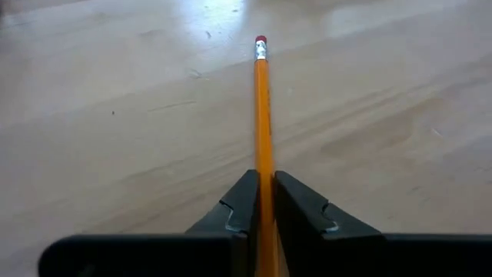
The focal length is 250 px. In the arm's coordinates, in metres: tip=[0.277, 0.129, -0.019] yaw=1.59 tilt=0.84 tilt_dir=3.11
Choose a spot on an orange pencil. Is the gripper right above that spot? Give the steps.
Orange pencil: pixel (267, 253)
Where the gripper would land: (270, 184)
Gap right in the image ≈ -0.004 m
Gap up in the image ≈ -0.028 m
Image right, in the arm's axes = (cos(yaw), sin(yaw)) = (cos(1.59), sin(1.59)) = (-0.019, 1.000)
Image up, in the arm's axes = (-sin(yaw), cos(yaw)) = (-1.000, -0.019)
Move = gap right · image right + gap up · image up = -0.004 · (-0.019, 1.000) + (-0.028) · (-1.000, -0.019) = (0.028, -0.003) m
Goal = tip + move = (0.277, 0.129) + (0.028, -0.003) = (0.305, 0.126) m
Distance to move = √(0.028² + (-0.003)²) = 0.028 m
Lined up (within 0.02 m)? 0.028 ≥ 0.02, so no
